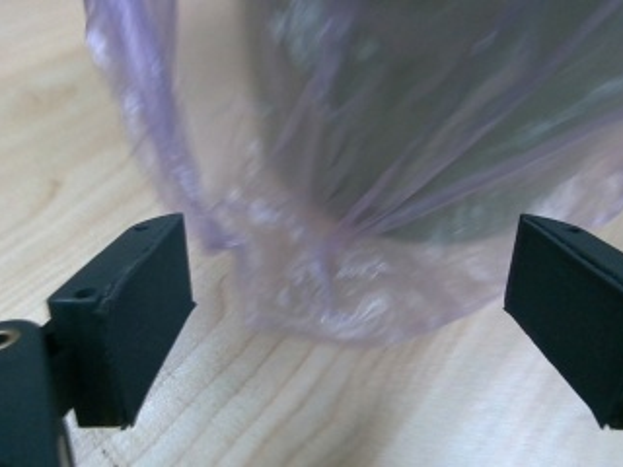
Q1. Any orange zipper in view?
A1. nope

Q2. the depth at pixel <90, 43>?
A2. Roughly 10.7 in.

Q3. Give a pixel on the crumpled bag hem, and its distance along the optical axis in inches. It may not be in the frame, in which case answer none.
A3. <341, 292>, 6.6 in

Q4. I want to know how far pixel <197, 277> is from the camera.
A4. The camera is 6.7 in from pixel <197, 277>.

